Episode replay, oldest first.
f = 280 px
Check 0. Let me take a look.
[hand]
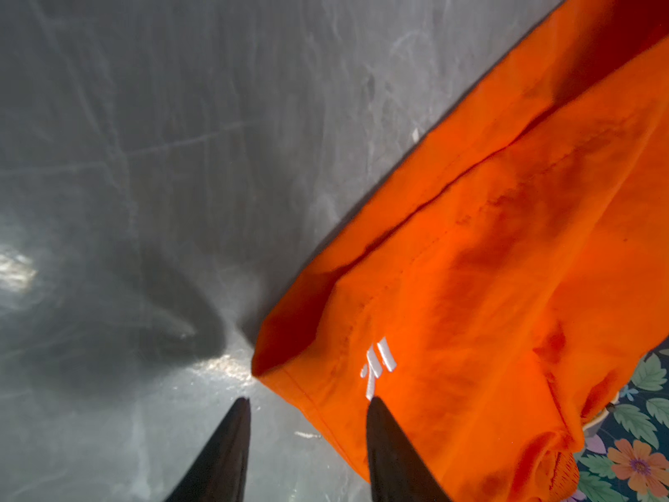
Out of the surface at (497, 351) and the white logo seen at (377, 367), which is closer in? The white logo seen at (377, 367)
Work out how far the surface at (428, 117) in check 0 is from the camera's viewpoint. Approx. 12.3 cm
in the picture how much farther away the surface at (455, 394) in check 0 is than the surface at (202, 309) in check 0 Approx. 8.5 cm
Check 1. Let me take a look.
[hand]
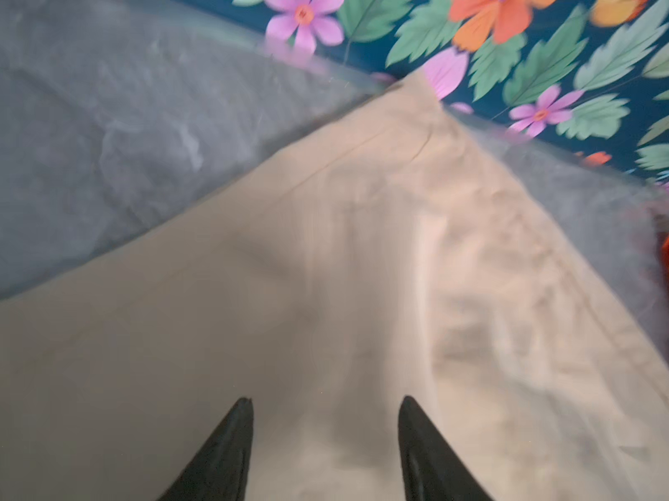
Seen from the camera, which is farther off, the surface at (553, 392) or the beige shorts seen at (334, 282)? The surface at (553, 392)
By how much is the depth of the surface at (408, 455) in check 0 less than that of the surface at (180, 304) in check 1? 6.1 cm
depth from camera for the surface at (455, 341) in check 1 Approx. 17.5 cm
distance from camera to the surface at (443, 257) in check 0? Approx. 15.2 cm
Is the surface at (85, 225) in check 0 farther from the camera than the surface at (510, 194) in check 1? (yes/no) No
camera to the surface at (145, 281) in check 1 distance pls Approx. 12.7 cm
